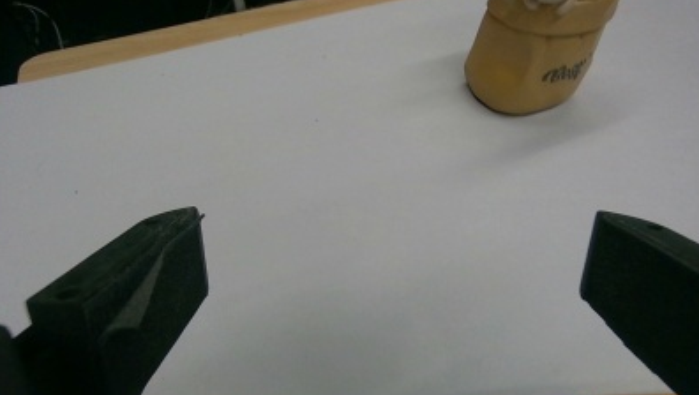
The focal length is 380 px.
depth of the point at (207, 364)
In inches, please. 6.5 in
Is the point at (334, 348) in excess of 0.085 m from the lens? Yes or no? yes
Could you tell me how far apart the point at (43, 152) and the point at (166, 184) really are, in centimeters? 9.8 cm
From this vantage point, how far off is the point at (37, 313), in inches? 2.2 in
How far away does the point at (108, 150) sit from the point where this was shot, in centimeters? 26.1 cm
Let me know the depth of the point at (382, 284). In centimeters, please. 19.1 cm
